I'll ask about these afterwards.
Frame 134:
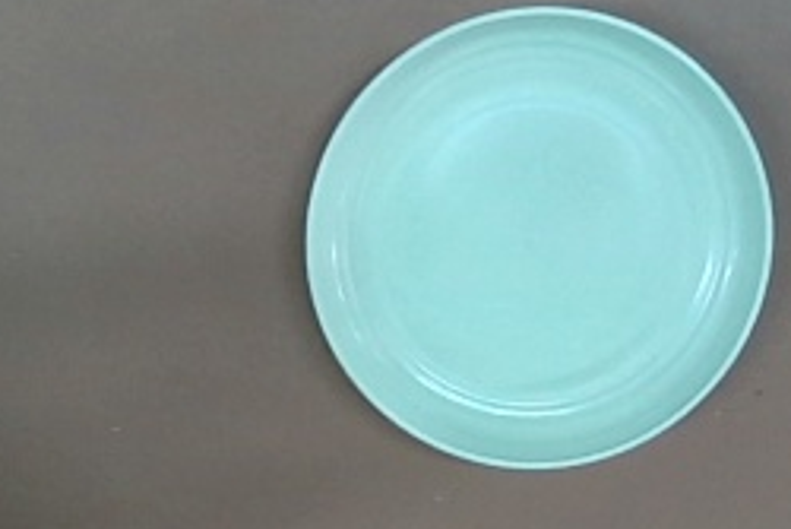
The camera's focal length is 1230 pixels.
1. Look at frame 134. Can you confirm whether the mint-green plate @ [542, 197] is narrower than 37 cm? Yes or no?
yes
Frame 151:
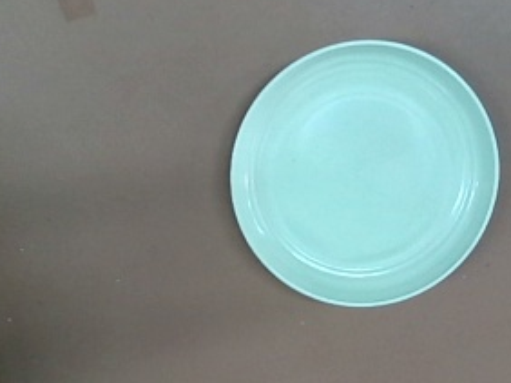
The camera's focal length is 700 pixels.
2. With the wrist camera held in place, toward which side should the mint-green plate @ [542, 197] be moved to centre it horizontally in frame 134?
left
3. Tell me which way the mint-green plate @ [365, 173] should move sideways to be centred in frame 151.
left
